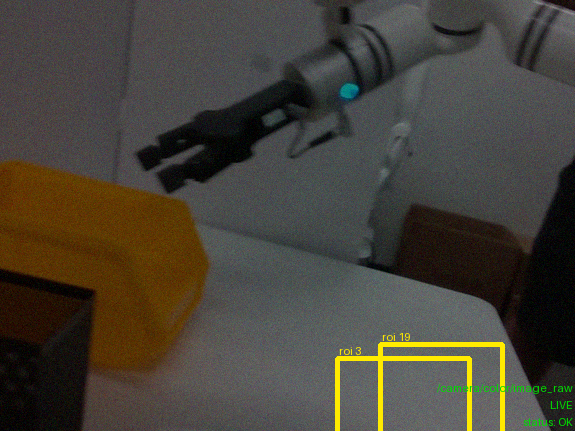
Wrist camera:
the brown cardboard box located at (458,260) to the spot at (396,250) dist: 49.8 cm.
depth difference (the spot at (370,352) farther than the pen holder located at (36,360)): 28.6 cm.
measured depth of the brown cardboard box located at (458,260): 256.5 cm.
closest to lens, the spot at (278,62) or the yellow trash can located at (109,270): The yellow trash can located at (109,270).
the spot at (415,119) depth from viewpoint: 226.5 cm.
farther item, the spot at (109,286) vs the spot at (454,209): The spot at (454,209).
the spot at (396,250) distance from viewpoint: 302.5 cm.
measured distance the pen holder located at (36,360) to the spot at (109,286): 13.9 cm.
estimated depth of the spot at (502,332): 68.9 cm.
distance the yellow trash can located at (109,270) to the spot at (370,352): 28.9 cm.
